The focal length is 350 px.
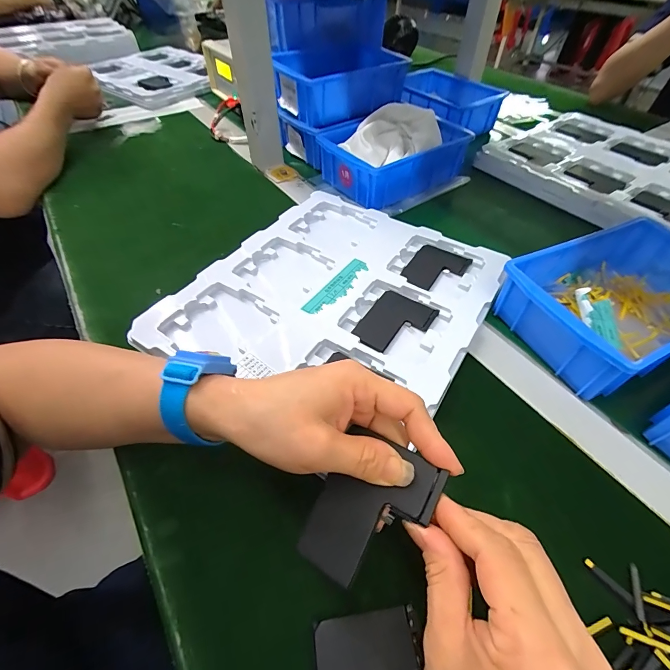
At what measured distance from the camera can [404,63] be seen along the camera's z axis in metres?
0.530

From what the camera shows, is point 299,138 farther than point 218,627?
Yes

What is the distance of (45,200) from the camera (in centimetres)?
50.1

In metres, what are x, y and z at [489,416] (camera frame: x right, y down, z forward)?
(0.132, 0.070, 0.296)

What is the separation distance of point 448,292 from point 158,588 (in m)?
0.348

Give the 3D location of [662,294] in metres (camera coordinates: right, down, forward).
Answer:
(0.343, -0.042, 0.362)

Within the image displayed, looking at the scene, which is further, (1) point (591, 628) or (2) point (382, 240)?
(2) point (382, 240)

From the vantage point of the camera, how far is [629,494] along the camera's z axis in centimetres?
25.1

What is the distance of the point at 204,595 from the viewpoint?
21.5cm

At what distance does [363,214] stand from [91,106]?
1.750 ft

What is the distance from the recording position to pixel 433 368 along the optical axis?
1.014 feet

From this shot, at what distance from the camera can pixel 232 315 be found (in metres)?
0.364

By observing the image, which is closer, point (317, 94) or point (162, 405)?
point (162, 405)

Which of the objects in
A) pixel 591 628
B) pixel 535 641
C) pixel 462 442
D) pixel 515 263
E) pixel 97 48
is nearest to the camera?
pixel 535 641

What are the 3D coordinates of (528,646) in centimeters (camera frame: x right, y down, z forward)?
(6.8, 10.9, 12.1)

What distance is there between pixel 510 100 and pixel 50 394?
3.050 feet

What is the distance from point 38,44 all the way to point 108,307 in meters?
1.271

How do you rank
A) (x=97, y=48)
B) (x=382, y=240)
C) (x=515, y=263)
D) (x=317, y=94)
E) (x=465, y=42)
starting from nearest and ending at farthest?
(x=515, y=263), (x=382, y=240), (x=317, y=94), (x=465, y=42), (x=97, y=48)

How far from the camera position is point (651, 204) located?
47.9 cm

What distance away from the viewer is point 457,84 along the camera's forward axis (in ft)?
2.221

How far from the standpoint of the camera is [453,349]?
1.052 ft

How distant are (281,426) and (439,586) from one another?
104mm

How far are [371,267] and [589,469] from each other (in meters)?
0.269
